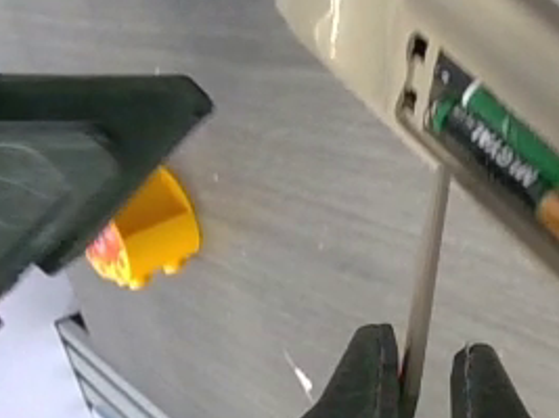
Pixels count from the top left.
point (70, 406) depth estimate: 29.8 inches
closer: point (499, 65) or point (65, 312): point (499, 65)
estimated depth of point (440, 398): 4.4 inches
line length point (440, 398) to point (65, 312): 25.7 inches
point (396, 289) depth: 10.2 inches
depth of point (495, 11): 6.2 inches
